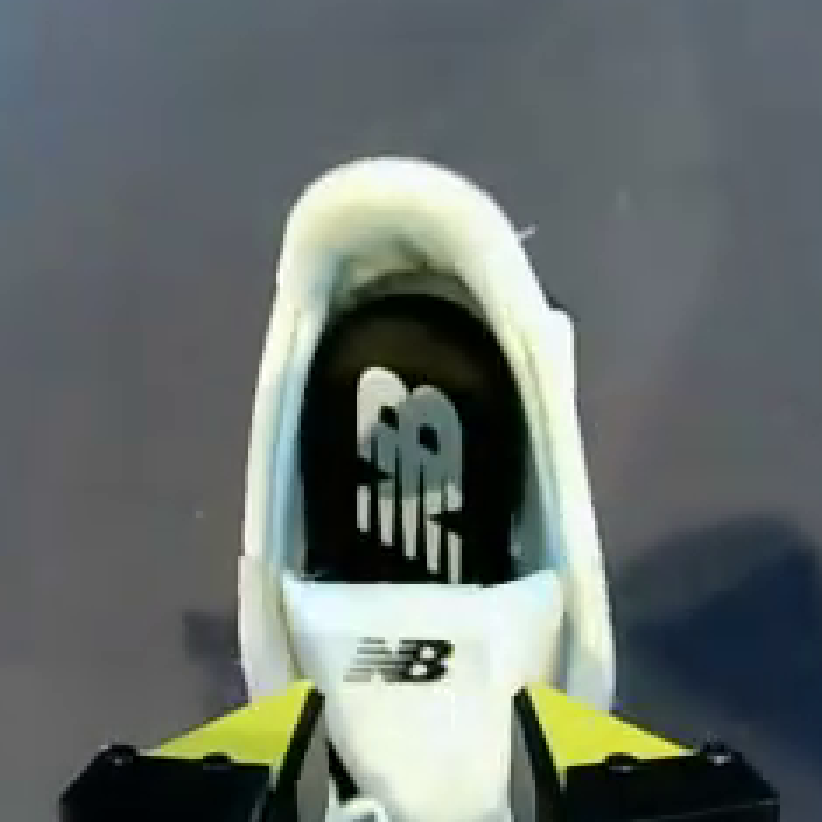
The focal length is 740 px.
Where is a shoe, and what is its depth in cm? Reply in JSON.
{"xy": [421, 564], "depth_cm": 20.4}
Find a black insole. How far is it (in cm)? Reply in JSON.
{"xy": [414, 421], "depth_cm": 20.3}
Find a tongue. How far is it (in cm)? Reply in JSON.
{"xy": [414, 666], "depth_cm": 14.0}
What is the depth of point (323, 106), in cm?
26.6
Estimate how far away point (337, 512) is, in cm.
20.6
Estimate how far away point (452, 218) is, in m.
0.13
